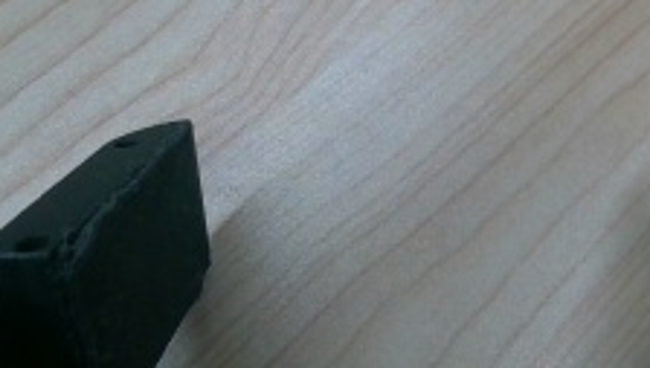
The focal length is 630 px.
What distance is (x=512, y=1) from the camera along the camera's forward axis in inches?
4.80

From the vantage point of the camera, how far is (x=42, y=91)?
12.4 centimetres

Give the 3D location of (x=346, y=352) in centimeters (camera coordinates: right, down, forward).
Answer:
(0.4, 2.7, 10.0)

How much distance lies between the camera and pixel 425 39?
0.121 m

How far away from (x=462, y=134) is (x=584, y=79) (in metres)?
0.026

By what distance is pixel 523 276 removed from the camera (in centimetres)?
10.1

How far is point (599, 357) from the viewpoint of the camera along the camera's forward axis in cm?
9.5

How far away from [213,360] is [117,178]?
0.039 m

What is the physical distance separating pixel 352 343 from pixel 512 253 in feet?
0.099

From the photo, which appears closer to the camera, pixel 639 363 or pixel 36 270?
pixel 36 270

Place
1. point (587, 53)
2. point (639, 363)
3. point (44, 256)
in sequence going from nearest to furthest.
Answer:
point (44, 256) → point (639, 363) → point (587, 53)

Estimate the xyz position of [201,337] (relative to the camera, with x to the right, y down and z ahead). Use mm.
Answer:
(-19, 25, 104)

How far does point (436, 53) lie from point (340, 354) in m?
0.058

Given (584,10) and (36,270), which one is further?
(584,10)

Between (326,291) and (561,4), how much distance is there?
0.073 meters

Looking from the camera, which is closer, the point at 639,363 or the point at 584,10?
the point at 639,363

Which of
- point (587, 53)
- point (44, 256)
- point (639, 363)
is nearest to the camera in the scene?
point (44, 256)

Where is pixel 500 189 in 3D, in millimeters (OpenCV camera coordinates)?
(31, 1, 107)

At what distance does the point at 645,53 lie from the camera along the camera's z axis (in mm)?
114

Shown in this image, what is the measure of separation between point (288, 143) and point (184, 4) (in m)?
0.038

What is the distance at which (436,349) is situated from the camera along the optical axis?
0.099 meters

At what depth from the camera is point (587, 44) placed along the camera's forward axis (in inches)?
4.58

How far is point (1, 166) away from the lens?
119 mm
